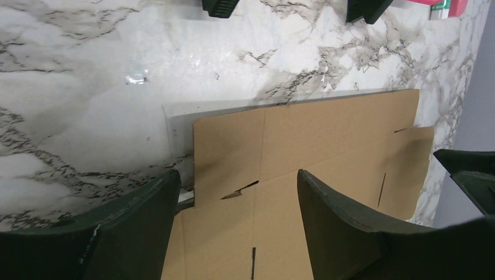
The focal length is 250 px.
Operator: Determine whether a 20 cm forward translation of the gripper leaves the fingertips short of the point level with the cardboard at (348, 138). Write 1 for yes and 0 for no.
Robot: 0
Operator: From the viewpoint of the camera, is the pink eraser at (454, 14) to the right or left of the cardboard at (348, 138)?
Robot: right
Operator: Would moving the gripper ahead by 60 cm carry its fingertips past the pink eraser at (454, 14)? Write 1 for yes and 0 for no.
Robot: 1
